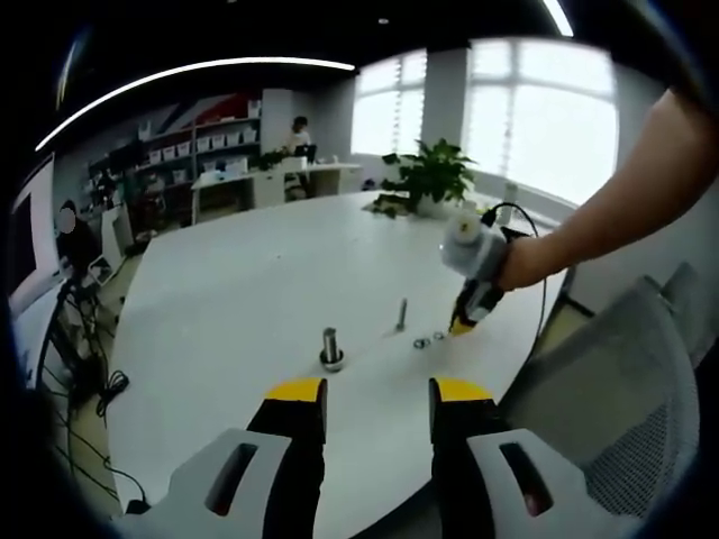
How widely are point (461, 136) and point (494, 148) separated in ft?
1.387

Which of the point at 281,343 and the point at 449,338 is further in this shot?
the point at 449,338

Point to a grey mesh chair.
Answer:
[629, 404]

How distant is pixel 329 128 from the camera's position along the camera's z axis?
4.389 m

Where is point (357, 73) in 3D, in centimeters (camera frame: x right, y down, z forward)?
(-32.0, -383.6, 332.7)

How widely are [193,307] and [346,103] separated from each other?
4869mm

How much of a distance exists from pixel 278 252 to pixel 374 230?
33.8 centimetres

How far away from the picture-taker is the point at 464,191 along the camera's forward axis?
42.75 inches

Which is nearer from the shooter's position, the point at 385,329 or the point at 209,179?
the point at 385,329

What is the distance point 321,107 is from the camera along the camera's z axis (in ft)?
14.394

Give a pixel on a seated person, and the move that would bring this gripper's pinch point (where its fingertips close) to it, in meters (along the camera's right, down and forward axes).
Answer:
(299,137), offset (-1.285, -2.402, 3.324)

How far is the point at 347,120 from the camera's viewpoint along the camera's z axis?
3.935 m

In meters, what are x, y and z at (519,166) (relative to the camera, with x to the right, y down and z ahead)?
(1.506, -1.123, 1.956)

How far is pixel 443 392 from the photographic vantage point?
0.292 ft

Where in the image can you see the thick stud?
(331, 348)

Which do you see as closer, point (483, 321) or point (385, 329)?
point (385, 329)

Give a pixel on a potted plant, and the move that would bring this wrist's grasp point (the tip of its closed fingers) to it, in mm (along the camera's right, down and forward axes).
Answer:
(433, 174), offset (235, -450, 746)

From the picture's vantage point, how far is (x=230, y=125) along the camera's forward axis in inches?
142.36

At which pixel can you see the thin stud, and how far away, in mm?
(401, 314), 390 mm

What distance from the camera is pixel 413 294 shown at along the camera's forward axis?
1.631 feet

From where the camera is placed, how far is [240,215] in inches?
37.44

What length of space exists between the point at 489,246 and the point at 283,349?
325 mm
